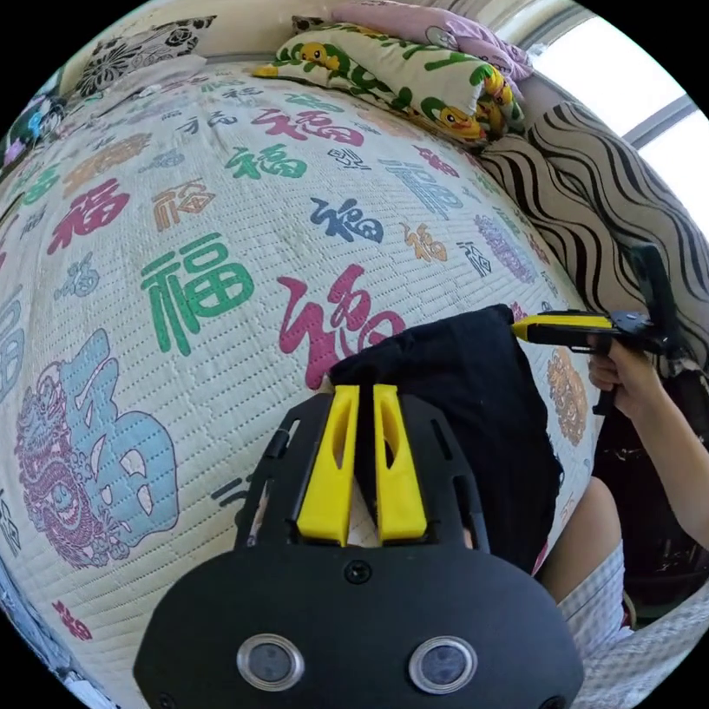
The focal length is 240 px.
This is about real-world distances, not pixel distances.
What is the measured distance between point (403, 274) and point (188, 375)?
21.3 cm

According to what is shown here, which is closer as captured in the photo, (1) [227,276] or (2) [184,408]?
(2) [184,408]

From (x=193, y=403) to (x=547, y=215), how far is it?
93.4cm

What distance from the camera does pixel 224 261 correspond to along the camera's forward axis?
0.183m

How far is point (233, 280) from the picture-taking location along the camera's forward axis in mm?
180

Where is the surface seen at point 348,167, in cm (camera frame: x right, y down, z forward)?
(-1.1, -26.6, 29.2)

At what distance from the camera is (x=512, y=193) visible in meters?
0.594

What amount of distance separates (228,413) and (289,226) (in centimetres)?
17.9

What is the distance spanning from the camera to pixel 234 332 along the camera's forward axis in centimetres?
16.7

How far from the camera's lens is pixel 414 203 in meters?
0.311

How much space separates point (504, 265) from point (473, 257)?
8.8 cm

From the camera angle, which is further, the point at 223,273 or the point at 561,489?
the point at 561,489

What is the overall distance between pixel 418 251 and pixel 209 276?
0.724ft

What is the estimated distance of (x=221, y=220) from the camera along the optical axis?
0.196 m

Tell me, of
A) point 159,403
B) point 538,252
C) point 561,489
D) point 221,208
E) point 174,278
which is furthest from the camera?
point 538,252

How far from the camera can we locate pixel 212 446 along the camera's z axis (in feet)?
0.446

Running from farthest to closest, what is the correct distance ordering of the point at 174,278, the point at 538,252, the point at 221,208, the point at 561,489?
the point at 538,252, the point at 561,489, the point at 221,208, the point at 174,278

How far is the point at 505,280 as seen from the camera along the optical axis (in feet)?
1.085

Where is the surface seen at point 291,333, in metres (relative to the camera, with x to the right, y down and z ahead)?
(-0.048, -0.016, 0.181)

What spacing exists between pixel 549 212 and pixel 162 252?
91.9 centimetres

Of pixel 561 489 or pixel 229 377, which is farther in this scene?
pixel 561 489

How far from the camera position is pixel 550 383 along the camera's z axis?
0.293 metres

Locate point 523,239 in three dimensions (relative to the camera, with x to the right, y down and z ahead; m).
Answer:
(0.414, -0.299, 0.483)
